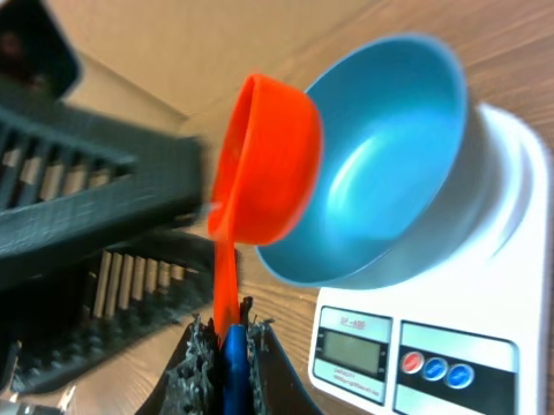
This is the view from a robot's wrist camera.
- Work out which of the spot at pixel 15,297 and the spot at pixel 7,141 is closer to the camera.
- the spot at pixel 7,141
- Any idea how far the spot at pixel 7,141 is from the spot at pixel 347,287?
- approximately 6.9 inches
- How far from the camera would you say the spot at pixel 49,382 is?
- approximately 4.0 inches
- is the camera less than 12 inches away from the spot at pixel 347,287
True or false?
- true
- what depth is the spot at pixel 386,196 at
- approximately 11.2 inches
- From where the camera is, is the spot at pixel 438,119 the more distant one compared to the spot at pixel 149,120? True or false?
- false
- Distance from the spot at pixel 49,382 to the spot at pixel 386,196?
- approximately 9.4 inches
